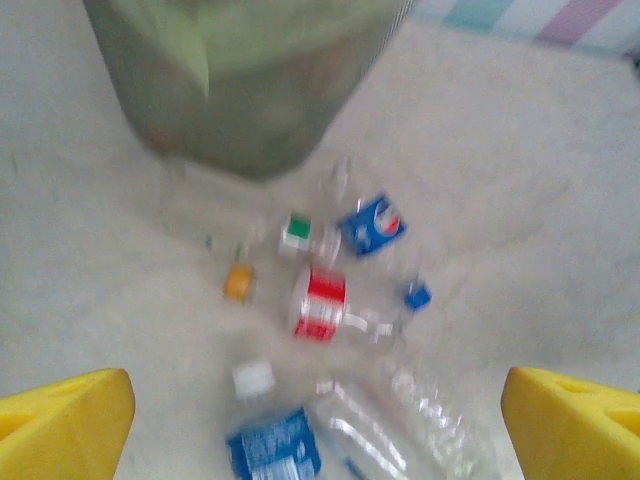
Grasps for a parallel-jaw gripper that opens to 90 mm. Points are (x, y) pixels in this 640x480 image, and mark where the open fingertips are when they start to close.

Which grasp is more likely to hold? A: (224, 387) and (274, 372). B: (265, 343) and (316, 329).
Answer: A

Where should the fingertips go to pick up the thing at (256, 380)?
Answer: [[244, 353], [254, 405]]

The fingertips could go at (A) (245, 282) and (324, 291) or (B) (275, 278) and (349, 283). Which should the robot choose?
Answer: B

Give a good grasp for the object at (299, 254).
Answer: [[276, 270], [351, 286]]

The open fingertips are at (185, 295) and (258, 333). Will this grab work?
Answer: No

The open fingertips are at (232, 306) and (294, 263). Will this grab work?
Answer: No

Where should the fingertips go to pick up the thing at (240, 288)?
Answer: [[211, 281], [258, 292]]

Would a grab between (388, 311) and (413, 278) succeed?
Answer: Yes

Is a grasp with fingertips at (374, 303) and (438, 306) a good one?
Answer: Yes

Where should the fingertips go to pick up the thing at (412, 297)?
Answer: [[397, 277], [414, 322]]

